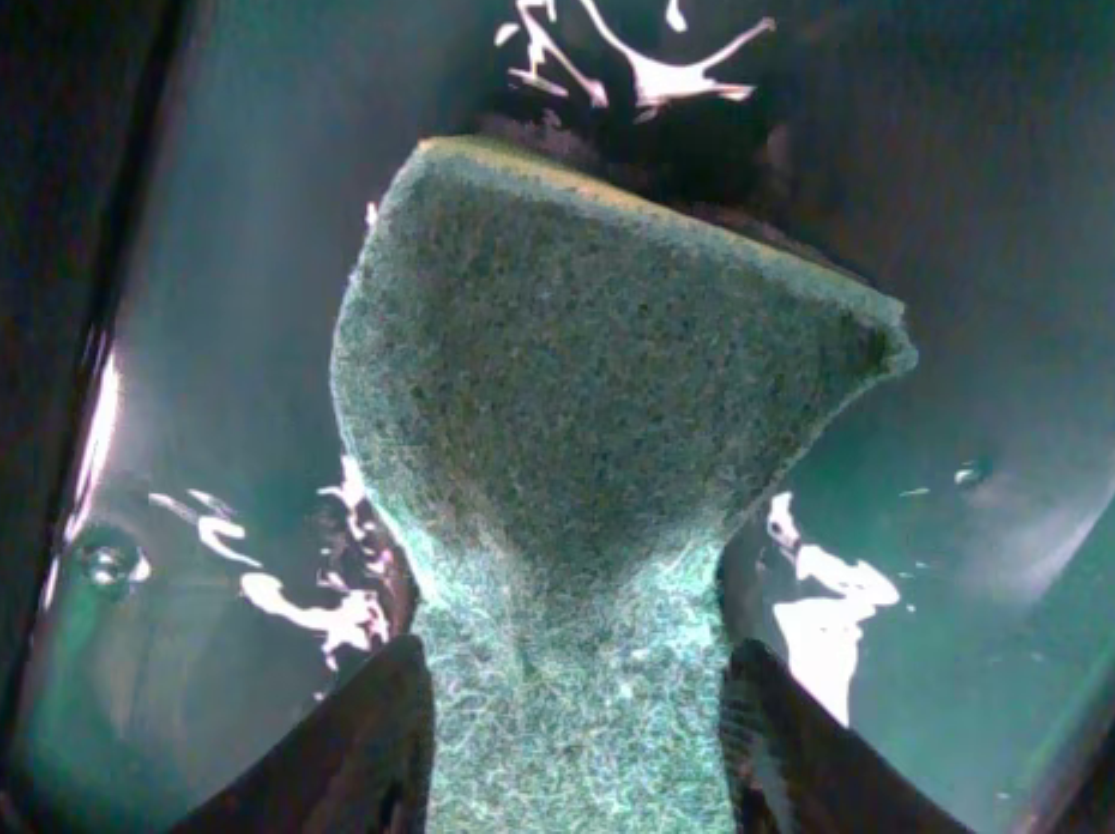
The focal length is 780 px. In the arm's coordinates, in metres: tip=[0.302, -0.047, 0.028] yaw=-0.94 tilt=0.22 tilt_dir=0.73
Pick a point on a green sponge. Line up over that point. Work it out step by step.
Green sponge: at (595, 382)
Where the gripper would land: (570, 662)
Gap right in the image ~ 0.003 m
Gap up in the image ~ 0.038 m
Image right, in the arm's axes = (cos(yaw), sin(yaw)) = (cos(-0.94), sin(-0.94)) = (0.590, -0.808)
Image up, in the arm's axes = (-sin(yaw), cos(yaw)) = (0.808, 0.590)
Move = gap right * image right + gap up * image up = 0.003 * (0.590, -0.808) + 0.038 * (0.808, 0.590) = (0.032, 0.020) m
Target = tip + move = (0.302, -0.047) + (0.032, 0.020) = (0.334, -0.027) m
Length of the move = sqrt(0.032**2 + 0.020**2) = 0.038 m
Lined up before the move (within 0.02 m)? 0.038 >= 0.02, so no
